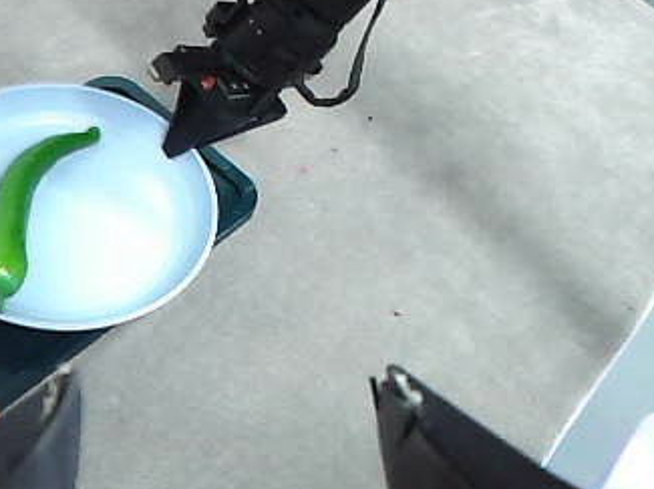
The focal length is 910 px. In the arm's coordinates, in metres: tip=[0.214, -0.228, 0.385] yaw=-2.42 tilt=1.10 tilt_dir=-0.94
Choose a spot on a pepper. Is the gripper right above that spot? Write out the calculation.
Pepper: at (1, 254)
Going straight down, the gripper lands: below the image
Gap right in the image ≈ -0.083 m
Gap up in the image ≈ 0.285 m
Image right, in the arm's axes = (cos(yaw), sin(yaw)) = (cos(-2.42), sin(-2.42)) = (-0.751, -0.661)
Image up, in the arm's axes = (-sin(yaw), cos(yaw)) = (0.661, -0.751)
Move = gap right × image right + gap up × image up = -0.083 × (-0.751, -0.661) + 0.285 × (0.661, -0.751) = (0.251, -0.159) m
Target = tip + move = (0.214, -0.228) + (0.251, -0.159) = (0.465, -0.387) m
Distance to move = √(0.251² + (-0.159)²) = 0.297 m
Lined up (within 0.02 m)? 0.297 ≥ 0.02, so no
